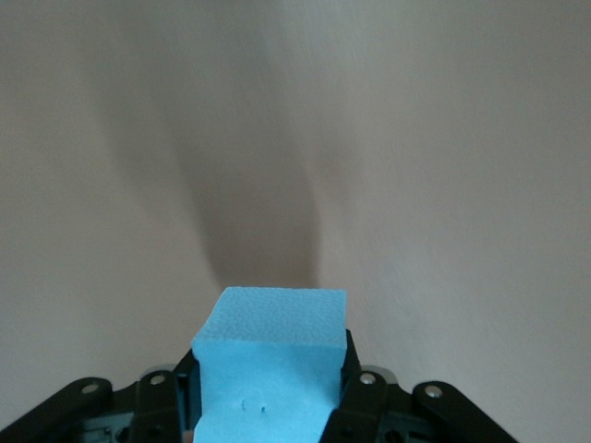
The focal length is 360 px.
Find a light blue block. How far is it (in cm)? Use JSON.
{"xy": [270, 348], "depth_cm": 12.6}
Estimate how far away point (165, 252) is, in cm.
23.6
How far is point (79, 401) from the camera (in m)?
0.101
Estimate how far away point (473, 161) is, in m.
0.206
